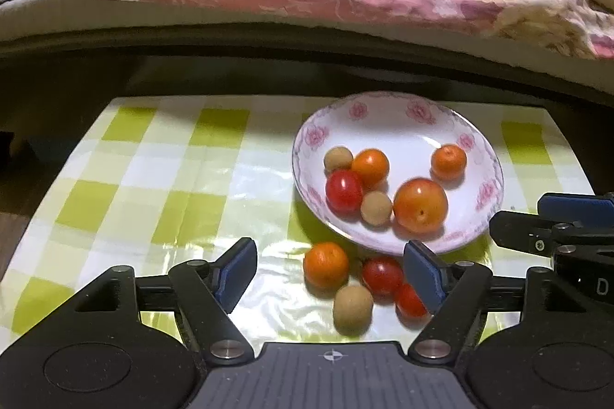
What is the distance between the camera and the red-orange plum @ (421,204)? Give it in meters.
0.250 meters
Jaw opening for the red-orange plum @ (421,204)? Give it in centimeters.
4.2 centimeters
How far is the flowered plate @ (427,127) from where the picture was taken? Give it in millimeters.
346 millimeters
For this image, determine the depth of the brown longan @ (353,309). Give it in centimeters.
21.5 centimeters
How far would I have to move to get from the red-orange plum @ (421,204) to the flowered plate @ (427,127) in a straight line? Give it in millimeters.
121 millimeters
